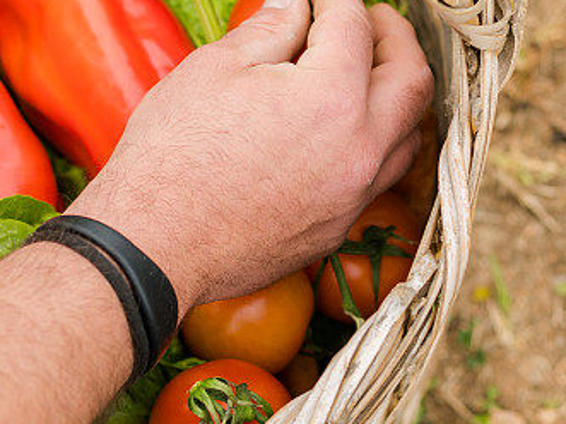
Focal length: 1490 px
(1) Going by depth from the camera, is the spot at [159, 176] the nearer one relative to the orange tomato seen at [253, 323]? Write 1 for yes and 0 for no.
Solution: 1
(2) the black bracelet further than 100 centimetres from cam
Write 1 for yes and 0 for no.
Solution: 0
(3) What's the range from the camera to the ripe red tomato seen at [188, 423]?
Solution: approx. 59.5 centimetres
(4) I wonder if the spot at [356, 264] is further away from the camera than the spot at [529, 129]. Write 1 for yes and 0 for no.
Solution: 0
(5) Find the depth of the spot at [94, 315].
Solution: approx. 48.8 centimetres
